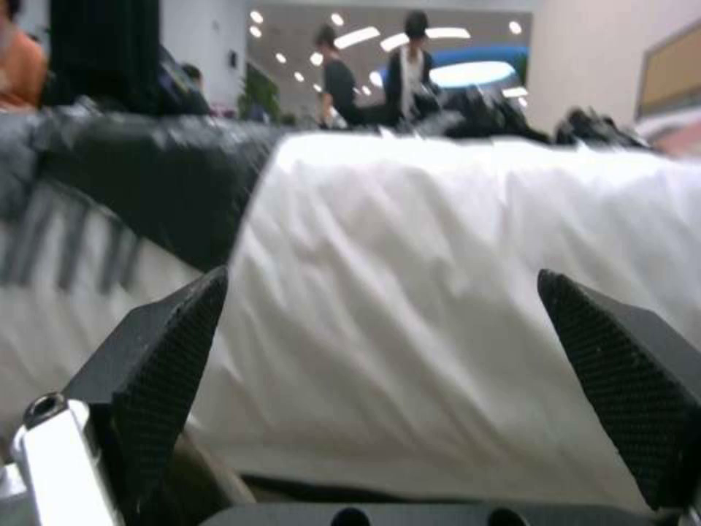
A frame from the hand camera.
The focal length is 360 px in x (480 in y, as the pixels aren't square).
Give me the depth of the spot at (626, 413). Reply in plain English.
The camera is separated from the spot at (626, 413) by 86mm.

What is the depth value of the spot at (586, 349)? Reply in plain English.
In camera coordinates, the spot at (586, 349) has a depth of 100mm.

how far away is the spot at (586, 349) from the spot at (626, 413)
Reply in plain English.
The spot at (586, 349) lies at a distance from the spot at (626, 413) of about 17mm.

